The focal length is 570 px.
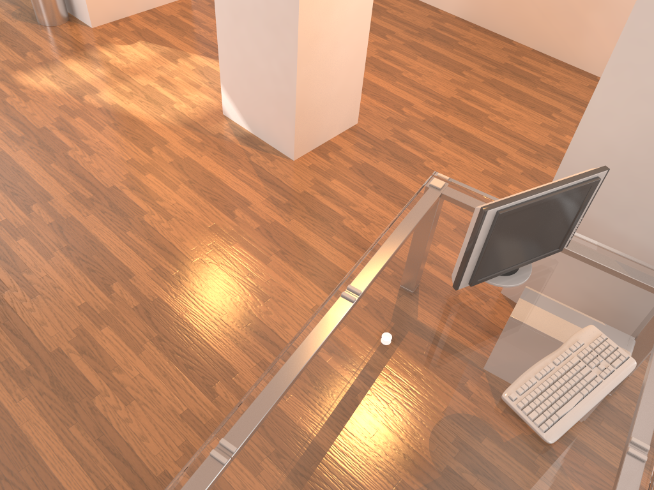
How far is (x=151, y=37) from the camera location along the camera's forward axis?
4611 millimetres

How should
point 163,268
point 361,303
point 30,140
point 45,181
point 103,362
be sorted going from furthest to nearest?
1. point 30,140
2. point 45,181
3. point 163,268
4. point 103,362
5. point 361,303

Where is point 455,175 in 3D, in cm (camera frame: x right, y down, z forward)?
(82, -45, 365)

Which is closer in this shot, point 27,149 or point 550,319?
point 550,319

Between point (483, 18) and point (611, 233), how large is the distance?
11.2ft

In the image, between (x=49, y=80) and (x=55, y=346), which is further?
(x=49, y=80)

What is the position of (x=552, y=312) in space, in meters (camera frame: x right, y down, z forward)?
(0.78, 0.24, 1.96)

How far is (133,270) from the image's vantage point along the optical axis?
2928 millimetres

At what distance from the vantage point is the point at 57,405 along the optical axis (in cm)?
239

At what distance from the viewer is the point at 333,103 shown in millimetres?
3619

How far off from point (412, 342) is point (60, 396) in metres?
1.57

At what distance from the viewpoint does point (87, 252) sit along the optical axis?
2.99m

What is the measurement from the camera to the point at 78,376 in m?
2.49

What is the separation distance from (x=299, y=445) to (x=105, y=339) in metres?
1.43

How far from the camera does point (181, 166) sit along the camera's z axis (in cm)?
353

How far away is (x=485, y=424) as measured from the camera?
1.66 meters

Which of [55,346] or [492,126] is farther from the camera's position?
[492,126]

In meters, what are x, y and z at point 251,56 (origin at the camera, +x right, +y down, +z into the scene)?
(-0.45, -1.13, 3.39)

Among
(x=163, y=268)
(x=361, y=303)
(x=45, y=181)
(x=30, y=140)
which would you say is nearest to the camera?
(x=361, y=303)

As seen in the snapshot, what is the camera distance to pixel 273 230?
3.19 metres

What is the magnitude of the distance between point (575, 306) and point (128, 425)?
71.5 inches

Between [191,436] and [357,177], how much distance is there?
6.18 ft

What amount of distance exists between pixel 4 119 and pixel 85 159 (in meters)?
0.73
